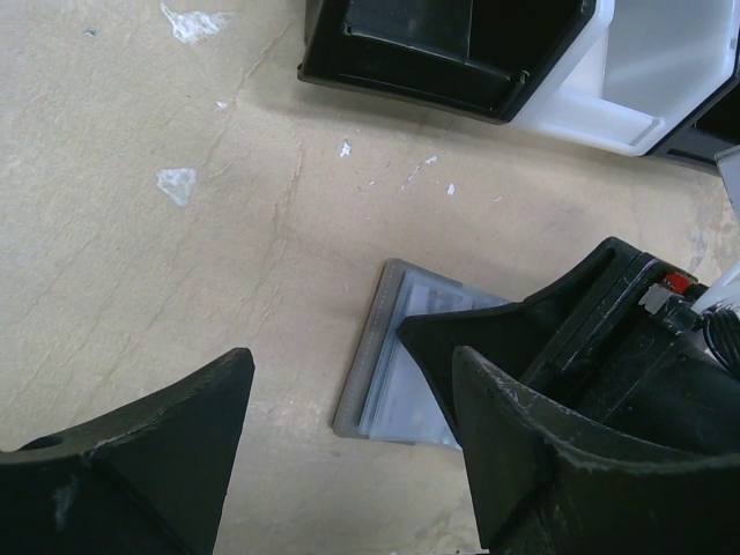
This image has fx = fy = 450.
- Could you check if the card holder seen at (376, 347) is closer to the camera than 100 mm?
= No.
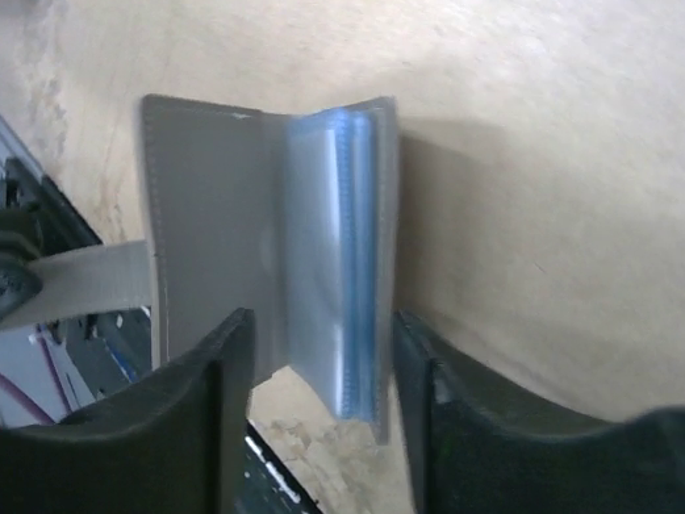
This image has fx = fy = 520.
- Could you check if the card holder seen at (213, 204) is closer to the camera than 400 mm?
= Yes.
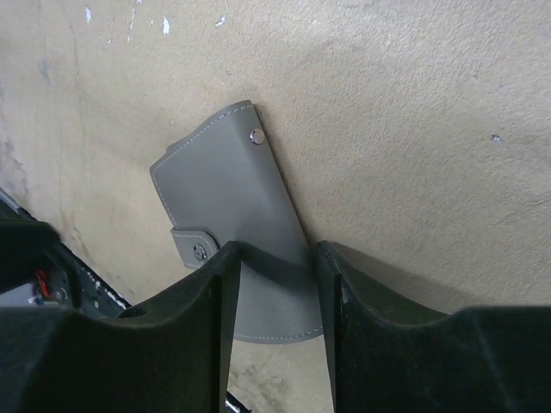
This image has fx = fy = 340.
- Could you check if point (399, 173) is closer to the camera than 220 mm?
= Yes.
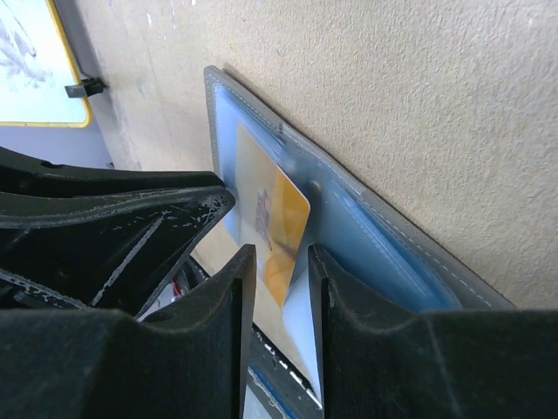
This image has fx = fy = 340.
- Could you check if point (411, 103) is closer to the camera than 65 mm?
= No.
